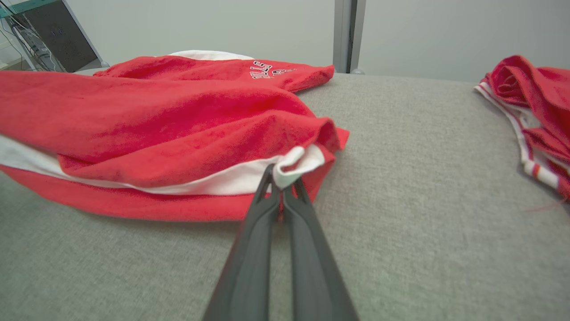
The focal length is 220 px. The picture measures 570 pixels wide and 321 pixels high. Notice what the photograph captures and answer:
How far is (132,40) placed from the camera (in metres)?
0.777

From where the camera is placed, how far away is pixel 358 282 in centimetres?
10.6

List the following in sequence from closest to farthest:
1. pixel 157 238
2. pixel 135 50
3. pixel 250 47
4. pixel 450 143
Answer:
pixel 157 238, pixel 450 143, pixel 250 47, pixel 135 50

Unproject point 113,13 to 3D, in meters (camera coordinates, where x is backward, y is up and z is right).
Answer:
(-0.727, 0.488, -0.581)

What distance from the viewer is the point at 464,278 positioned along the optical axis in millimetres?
103

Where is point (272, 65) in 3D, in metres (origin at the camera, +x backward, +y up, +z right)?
(-0.300, 0.124, -0.015)

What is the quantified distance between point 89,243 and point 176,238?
2.38 inches

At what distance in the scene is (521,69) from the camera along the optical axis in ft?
0.609

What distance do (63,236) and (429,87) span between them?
365 mm

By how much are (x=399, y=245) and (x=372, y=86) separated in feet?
0.653

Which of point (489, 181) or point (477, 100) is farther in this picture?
point (477, 100)

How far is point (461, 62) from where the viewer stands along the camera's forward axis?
18.20 inches

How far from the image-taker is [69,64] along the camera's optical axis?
64.78 inches

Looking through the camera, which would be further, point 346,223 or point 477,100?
point 477,100

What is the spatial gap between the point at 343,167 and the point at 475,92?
0.201m

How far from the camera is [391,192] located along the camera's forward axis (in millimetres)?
141

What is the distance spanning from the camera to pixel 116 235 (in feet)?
0.454

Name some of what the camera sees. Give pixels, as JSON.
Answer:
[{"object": "garment", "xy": [291, 167]}]
